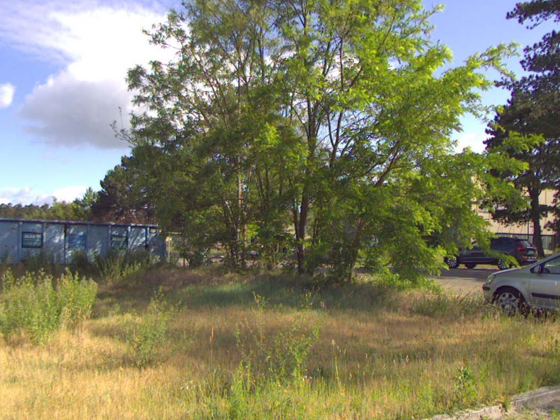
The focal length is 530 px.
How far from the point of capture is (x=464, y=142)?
45.3 ft

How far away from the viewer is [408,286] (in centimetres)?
1210

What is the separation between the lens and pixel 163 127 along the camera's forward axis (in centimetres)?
1491

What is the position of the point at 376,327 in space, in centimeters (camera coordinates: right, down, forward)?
(154, 182, 863)

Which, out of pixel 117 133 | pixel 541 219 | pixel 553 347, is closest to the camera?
pixel 553 347

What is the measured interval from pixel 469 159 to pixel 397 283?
302 cm

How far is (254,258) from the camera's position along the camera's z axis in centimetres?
1477

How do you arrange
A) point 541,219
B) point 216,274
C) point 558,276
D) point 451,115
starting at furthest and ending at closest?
1. point 541,219
2. point 216,274
3. point 451,115
4. point 558,276

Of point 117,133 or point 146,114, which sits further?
point 117,133

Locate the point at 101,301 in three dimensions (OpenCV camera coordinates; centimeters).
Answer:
(-357, 176, 1017)

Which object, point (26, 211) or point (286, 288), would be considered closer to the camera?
point (286, 288)

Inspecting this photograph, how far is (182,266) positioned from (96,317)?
7.70 meters

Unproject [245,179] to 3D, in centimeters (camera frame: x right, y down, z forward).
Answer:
(-127, -102, 1876)

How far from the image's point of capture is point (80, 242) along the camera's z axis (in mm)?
17280

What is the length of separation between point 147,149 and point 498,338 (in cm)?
1035

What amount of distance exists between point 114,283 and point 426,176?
783 centimetres

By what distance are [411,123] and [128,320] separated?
6.98 m

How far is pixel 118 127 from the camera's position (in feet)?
62.4

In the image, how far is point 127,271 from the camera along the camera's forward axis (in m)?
12.5

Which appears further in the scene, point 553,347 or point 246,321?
point 246,321

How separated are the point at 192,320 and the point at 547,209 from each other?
4933 centimetres

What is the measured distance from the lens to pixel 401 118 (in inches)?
429

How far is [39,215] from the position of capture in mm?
16362
